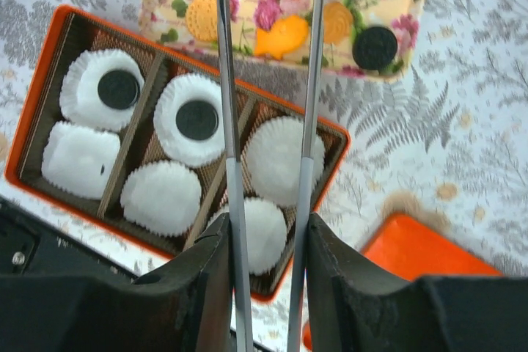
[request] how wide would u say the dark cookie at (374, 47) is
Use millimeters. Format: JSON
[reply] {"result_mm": 45}
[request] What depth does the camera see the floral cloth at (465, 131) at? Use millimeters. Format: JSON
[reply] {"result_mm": 349}
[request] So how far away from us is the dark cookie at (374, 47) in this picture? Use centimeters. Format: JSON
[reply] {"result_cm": 33}
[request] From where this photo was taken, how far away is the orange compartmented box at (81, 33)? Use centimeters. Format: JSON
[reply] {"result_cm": 34}
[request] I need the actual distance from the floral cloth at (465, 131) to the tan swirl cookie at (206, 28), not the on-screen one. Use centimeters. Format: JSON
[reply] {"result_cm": 31}
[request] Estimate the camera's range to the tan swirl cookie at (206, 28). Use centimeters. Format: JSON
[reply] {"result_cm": 34}
